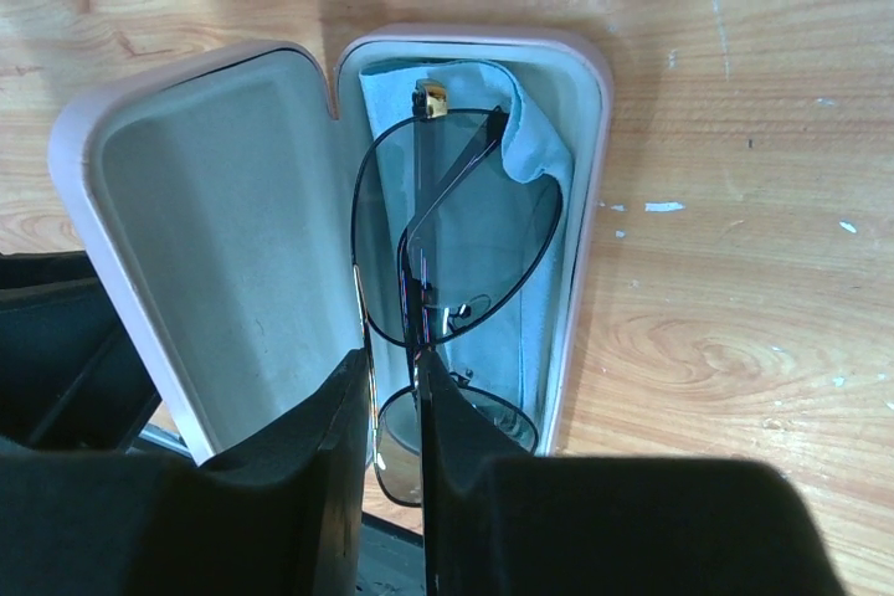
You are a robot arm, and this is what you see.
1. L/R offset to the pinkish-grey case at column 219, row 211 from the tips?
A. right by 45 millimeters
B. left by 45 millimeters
B
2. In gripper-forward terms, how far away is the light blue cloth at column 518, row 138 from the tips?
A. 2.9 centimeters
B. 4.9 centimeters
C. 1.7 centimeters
A
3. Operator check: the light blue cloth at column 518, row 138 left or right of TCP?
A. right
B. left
A
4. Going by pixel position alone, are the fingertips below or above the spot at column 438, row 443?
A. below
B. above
B
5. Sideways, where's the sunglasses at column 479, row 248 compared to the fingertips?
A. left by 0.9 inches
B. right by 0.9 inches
B
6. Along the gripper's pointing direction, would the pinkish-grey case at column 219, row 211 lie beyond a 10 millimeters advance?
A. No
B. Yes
B
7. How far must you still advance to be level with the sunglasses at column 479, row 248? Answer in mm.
26 millimeters.
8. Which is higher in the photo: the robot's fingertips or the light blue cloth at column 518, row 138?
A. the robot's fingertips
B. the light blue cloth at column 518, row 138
B
